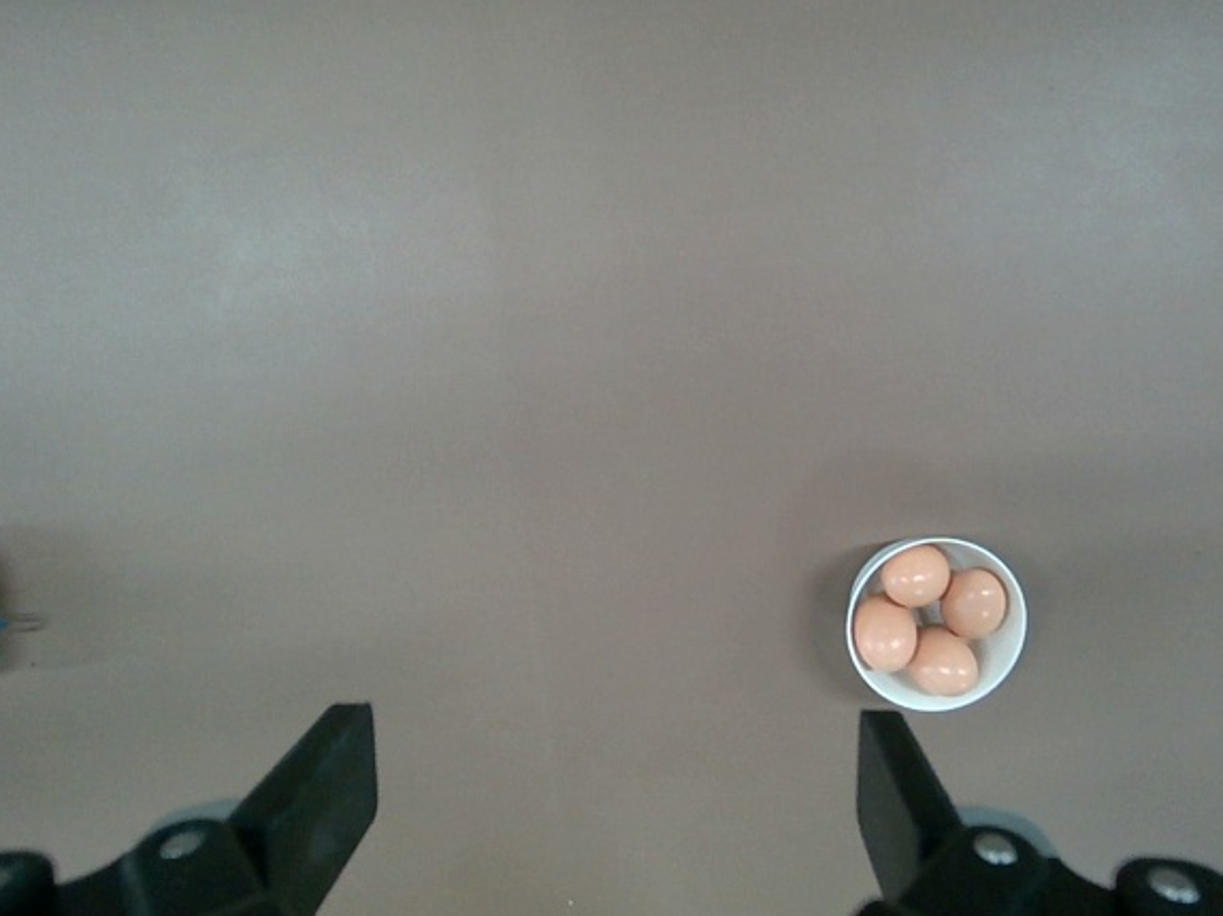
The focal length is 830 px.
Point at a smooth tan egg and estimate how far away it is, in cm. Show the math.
Position in the image: (974, 606)
Edge pixels: (949, 627), (995, 580)
Apparent size = √((995 − 949)² + (627 − 580)²) = 66 px
Physical size ≈ 4.4 cm
Depth = focal length × physical size / apparent size = 830 × 4.4 / 66 = 55.3 cm
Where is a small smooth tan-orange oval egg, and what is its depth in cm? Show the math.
Position in the image: (917, 574)
Edge pixels: (888, 591), (947, 562)
Apparent size = √((947 − 888)² + (591 − 562)²) = 66 px
Physical size ≈ 4.5 cm
Depth = focal length × physical size / apparent size = 830 × 4.5 / 66 = 56.6 cm
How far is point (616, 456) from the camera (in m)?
0.572
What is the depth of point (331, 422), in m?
0.569
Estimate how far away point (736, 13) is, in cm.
53.4
